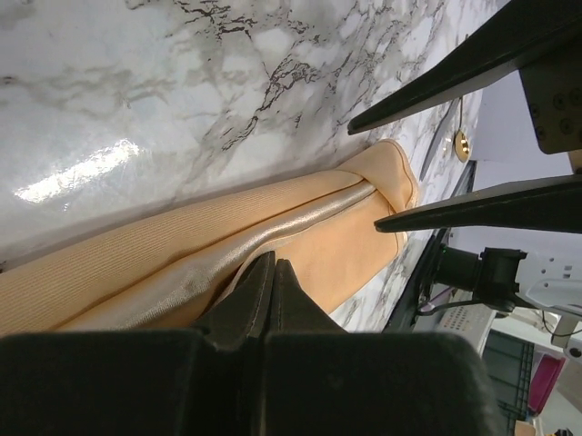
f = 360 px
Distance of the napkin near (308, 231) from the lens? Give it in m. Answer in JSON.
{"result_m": 0.163}
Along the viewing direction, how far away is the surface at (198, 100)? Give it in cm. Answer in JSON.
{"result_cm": 10.9}
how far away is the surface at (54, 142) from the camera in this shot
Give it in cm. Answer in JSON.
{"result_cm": 7.8}
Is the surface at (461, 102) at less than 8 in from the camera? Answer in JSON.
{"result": false}
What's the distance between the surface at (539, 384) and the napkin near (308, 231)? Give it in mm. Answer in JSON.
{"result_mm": 2936}
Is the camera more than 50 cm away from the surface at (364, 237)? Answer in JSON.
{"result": false}
